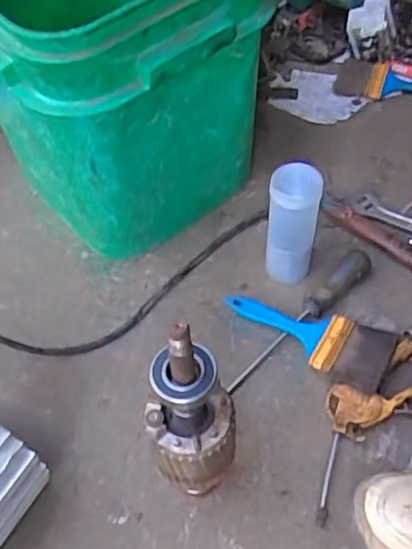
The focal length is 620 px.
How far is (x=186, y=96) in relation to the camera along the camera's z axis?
67.5cm

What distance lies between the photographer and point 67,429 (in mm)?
669

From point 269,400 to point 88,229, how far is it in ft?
1.025

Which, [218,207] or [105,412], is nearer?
[105,412]

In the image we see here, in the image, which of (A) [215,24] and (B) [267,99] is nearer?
(A) [215,24]

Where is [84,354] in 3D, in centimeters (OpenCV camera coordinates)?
(-14.1, 9.4, 72.5)

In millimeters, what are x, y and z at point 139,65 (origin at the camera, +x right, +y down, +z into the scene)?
(-64, -201, 596)

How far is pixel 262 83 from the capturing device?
39.99 inches

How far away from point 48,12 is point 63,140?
0.309 m

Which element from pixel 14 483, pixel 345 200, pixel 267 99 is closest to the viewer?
pixel 14 483

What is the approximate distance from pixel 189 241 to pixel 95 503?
34.8 cm

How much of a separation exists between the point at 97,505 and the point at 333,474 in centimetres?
23.6

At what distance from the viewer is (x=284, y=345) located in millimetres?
719

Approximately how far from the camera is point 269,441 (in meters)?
0.652

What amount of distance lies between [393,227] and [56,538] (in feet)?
1.789

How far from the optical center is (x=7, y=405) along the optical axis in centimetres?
69.5

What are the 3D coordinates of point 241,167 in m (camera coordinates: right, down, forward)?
(0.048, -0.148, 0.861)

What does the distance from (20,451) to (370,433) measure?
345 mm

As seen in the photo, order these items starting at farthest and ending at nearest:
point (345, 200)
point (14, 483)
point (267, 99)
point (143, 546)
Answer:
point (267, 99)
point (345, 200)
point (143, 546)
point (14, 483)

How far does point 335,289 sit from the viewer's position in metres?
0.737

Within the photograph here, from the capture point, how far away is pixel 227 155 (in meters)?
0.818

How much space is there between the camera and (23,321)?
776 mm

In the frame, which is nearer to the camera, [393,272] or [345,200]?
[393,272]
